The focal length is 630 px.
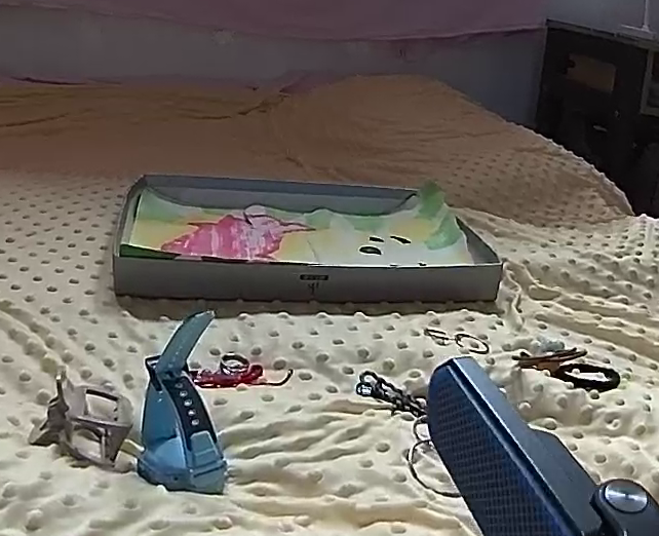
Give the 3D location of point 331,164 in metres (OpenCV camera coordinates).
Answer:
(0.004, -0.171, 1.053)

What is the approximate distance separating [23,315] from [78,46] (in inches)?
40.99

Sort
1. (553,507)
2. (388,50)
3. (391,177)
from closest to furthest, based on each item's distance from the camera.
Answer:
(553,507) < (391,177) < (388,50)

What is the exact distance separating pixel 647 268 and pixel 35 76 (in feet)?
4.210

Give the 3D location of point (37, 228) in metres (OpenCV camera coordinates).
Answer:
(-0.288, -0.036, 0.578)

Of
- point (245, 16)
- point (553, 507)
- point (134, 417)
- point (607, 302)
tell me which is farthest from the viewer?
point (245, 16)

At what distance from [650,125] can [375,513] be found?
1224 millimetres

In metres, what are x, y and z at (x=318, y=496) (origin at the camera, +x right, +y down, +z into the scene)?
(-0.001, 0.126, 0.337)

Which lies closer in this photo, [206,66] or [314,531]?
[314,531]

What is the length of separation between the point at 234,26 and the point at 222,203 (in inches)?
29.37

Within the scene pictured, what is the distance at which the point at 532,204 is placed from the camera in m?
0.884

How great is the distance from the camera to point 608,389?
43.9cm

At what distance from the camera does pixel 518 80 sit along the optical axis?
1517mm

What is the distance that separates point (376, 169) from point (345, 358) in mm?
583

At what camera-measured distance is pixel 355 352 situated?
0.457 metres

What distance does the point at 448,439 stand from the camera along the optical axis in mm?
111

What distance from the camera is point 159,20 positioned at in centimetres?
128.5

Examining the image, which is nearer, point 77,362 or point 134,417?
point 134,417

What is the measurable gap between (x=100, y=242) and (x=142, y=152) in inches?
19.88

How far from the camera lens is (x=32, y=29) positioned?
1.230m

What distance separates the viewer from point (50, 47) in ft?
4.127

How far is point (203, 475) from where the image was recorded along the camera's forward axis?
12.77 inches

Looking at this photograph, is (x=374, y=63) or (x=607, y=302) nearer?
(x=607, y=302)
